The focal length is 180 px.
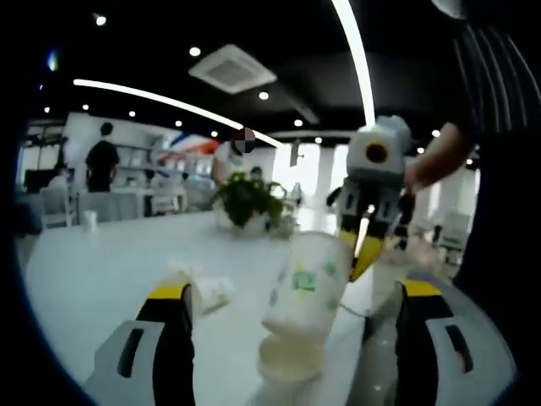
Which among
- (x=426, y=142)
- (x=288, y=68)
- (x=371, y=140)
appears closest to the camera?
(x=371, y=140)

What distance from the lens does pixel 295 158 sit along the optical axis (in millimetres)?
2268

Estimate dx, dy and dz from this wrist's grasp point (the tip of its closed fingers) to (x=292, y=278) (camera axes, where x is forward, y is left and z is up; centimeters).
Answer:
(0.2, -0.5, -0.2)

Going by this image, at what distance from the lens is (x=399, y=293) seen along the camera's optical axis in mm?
89

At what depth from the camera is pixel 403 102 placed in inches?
98.09

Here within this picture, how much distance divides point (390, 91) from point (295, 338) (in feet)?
11.542

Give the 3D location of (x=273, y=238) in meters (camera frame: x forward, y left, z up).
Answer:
(0.863, 0.080, -0.148)

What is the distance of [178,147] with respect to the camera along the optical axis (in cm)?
430.7

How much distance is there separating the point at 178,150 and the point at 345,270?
5589 millimetres

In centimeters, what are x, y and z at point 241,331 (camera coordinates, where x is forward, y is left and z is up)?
(26.1, 8.8, -22.1)

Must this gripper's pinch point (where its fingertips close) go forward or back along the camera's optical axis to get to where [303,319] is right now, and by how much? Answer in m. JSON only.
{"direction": "back", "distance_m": 0.024}

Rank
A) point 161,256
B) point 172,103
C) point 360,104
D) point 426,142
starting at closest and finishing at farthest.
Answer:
point 161,256 < point 172,103 < point 360,104 < point 426,142

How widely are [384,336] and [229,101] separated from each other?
14.954 feet

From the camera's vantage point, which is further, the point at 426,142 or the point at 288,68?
the point at 426,142

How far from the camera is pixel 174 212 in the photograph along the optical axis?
2493 millimetres

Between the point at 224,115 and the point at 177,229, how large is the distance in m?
4.548

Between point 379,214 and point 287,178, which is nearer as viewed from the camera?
point 379,214

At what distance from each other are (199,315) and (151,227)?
0.701 metres

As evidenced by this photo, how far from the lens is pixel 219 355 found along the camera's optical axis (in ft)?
0.630

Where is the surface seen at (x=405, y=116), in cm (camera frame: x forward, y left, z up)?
(295.7, -251.1, 200.5)

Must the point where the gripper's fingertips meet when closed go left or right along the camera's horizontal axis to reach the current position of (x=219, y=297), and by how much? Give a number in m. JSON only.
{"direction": "left", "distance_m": 0.138}

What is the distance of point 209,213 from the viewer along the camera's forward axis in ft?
4.230

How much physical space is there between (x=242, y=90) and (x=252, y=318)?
2956mm

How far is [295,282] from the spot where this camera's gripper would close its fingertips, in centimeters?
0.7

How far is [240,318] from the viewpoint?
0.296m

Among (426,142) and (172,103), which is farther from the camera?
(426,142)

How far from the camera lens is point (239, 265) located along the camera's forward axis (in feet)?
1.759
